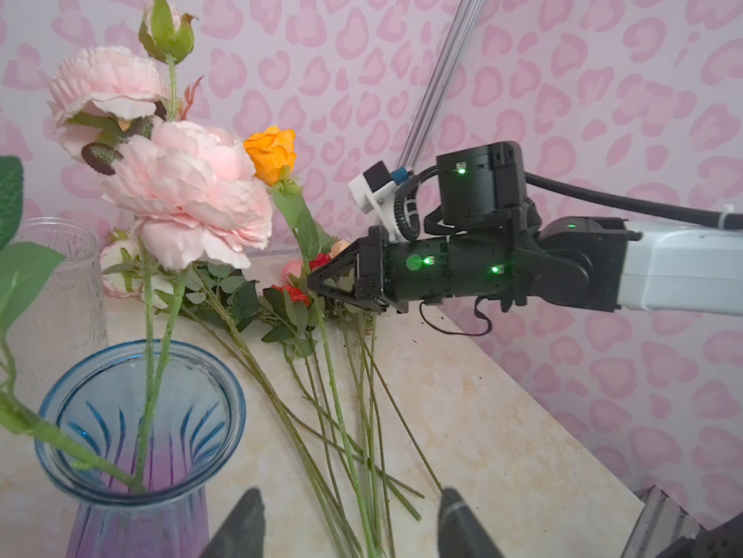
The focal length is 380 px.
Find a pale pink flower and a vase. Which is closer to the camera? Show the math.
Pale pink flower: pixel (182, 180), depth ≈ 16.2 cm
Vase: pixel (137, 541), depth ≈ 22.7 cm
Depths: 16.2 < 22.7
Answer: pale pink flower
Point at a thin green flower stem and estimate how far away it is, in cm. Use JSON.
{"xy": [364, 345], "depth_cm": 60.9}
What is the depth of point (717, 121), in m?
0.545
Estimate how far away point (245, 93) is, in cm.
61.5
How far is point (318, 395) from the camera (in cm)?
54.7
